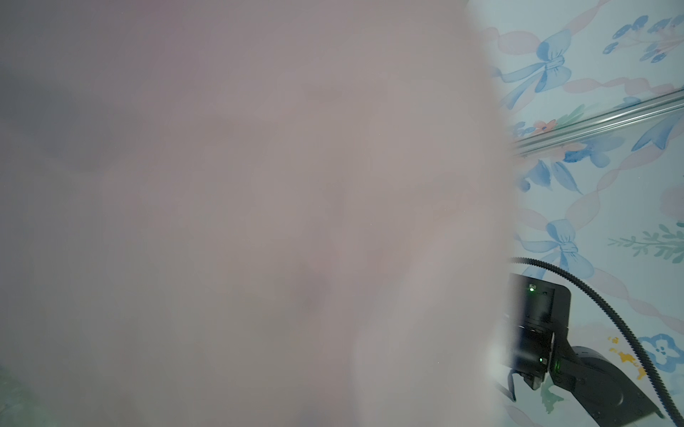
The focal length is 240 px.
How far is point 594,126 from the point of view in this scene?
61.8 cm

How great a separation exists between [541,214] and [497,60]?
1.346 feet

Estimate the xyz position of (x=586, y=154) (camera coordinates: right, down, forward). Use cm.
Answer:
(66.3, -16.2, 63.2)

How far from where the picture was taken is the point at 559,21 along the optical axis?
1.400 ft

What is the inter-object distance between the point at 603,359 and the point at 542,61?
516 mm

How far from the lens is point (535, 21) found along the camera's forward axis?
0.427m

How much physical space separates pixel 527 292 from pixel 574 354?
0.080 metres

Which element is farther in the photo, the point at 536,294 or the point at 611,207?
the point at 611,207

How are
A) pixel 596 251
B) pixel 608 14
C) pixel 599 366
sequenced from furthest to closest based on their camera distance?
pixel 596 251 > pixel 608 14 > pixel 599 366

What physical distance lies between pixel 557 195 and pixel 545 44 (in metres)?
0.371

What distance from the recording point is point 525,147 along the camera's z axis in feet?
2.289

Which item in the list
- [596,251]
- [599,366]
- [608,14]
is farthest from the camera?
[596,251]

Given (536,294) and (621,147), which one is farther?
(621,147)

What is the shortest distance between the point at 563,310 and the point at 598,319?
0.387 m

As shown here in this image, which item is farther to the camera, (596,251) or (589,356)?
(596,251)

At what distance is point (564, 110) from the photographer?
60.4 centimetres

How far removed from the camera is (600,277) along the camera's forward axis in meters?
0.557

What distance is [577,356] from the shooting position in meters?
0.298

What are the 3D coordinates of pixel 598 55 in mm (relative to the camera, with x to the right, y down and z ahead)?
(526, -309, 480)

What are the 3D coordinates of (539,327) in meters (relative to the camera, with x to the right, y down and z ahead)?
(0.270, 0.134, 0.317)

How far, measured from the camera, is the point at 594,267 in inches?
22.37

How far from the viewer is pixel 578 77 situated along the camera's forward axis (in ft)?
1.714

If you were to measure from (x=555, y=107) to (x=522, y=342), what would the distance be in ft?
1.902
